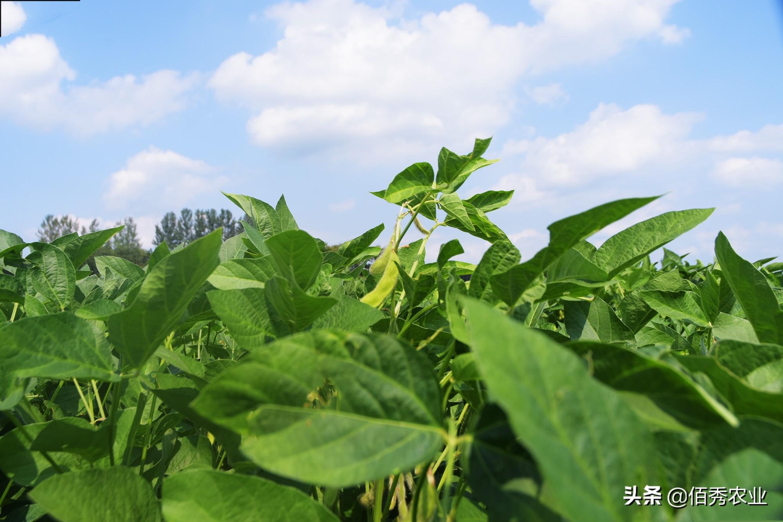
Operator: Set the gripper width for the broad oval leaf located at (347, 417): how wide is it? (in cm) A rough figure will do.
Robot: 7
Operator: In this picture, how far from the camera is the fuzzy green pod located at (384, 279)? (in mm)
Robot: 503
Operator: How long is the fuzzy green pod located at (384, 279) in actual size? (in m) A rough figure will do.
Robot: 0.05
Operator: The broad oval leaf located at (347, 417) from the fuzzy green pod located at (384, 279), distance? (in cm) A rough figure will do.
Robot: 24
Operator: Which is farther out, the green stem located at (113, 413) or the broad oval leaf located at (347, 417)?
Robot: green stem
